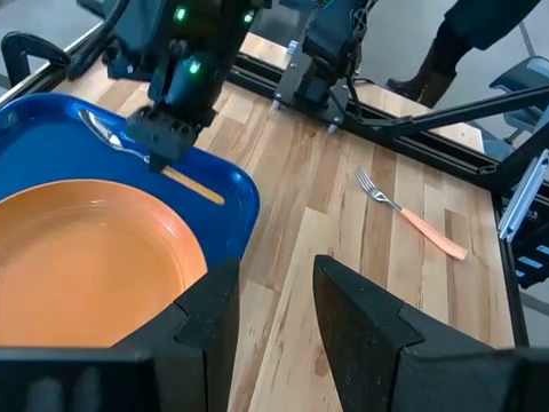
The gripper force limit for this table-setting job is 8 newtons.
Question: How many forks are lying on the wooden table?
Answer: There is one fork on the table.

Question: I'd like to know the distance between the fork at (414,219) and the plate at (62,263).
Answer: About 49.0 cm

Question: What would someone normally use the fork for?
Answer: Eating food

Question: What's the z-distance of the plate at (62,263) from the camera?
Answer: About 37.5 cm

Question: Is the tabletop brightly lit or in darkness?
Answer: Brightly lit

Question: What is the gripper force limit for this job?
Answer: 8 newtons

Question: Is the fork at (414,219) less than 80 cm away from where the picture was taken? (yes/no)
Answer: Yes

